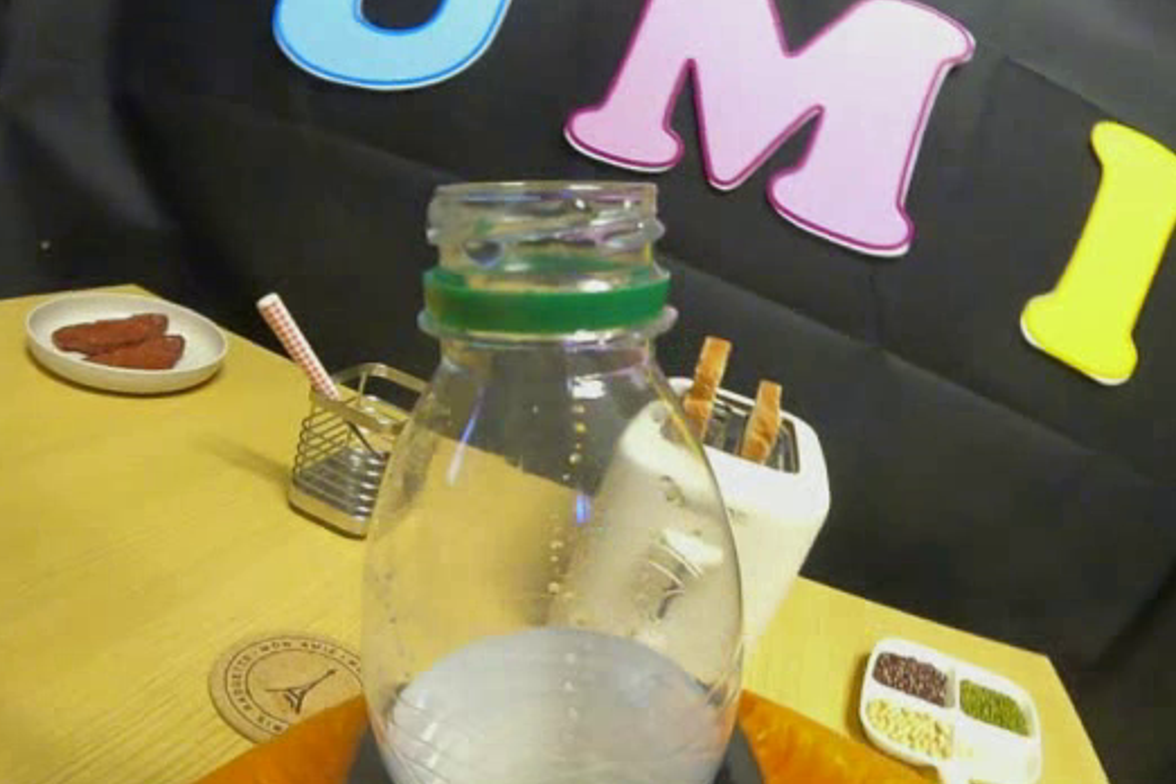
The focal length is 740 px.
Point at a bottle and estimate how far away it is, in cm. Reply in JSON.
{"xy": [546, 575], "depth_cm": 9.0}
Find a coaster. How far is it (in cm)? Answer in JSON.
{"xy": [284, 676], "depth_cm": 33.3}
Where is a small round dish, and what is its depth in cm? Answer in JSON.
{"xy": [95, 305], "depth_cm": 68.0}
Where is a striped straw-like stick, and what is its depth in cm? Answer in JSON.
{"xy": [325, 390], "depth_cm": 45.8}
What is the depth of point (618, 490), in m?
0.091
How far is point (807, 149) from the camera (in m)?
0.635
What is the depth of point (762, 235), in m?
0.663
